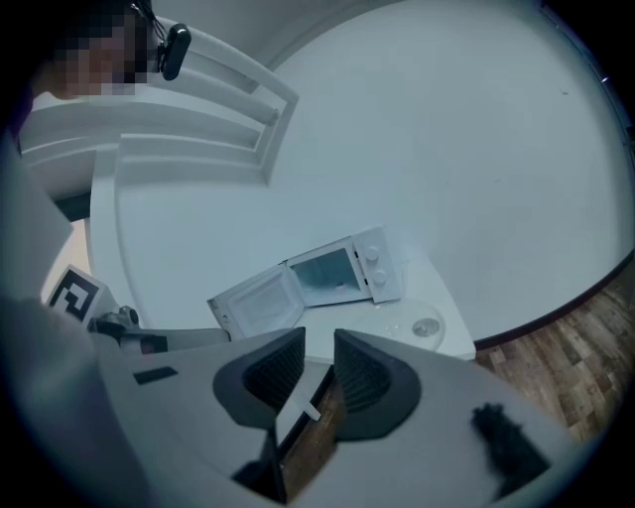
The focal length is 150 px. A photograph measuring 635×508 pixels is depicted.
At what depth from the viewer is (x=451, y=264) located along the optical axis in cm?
58.2

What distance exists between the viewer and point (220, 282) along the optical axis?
0.625 meters

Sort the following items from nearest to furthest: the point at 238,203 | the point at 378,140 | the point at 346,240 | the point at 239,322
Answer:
the point at 239,322
the point at 346,240
the point at 378,140
the point at 238,203

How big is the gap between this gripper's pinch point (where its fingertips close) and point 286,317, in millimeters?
512

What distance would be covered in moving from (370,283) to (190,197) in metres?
0.888

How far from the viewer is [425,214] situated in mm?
605

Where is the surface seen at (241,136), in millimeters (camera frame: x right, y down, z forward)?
(-546, -846, 837)

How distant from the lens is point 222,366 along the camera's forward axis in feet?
0.162

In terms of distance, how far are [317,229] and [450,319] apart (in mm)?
775

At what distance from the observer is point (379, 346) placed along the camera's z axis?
7.4 centimetres

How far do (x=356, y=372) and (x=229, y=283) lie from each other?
74.1 centimetres

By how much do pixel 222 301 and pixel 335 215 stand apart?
687 millimetres

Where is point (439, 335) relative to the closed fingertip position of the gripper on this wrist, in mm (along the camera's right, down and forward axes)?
(272, 125, 143)

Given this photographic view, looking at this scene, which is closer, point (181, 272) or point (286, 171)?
point (181, 272)

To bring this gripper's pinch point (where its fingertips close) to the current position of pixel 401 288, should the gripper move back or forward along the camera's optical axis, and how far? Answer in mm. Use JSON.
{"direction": "forward", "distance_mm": 324}

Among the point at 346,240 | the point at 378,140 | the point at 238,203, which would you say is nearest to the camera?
the point at 346,240

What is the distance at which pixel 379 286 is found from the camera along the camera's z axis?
1.478 feet

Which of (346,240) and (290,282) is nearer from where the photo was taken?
(346,240)

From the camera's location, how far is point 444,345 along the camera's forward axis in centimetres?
22.0

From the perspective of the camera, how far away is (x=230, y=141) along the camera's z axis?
2.646 feet

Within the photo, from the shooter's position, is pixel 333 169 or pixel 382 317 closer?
pixel 382 317

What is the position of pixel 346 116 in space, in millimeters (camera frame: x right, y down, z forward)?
(159, -759, 642)

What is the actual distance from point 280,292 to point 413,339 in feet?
1.574

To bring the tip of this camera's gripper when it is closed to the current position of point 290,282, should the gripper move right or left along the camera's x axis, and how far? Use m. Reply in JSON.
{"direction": "left", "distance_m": 0.114}

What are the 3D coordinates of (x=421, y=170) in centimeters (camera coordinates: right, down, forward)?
(48.2, -39.4, 56.2)

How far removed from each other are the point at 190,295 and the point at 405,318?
2.581ft
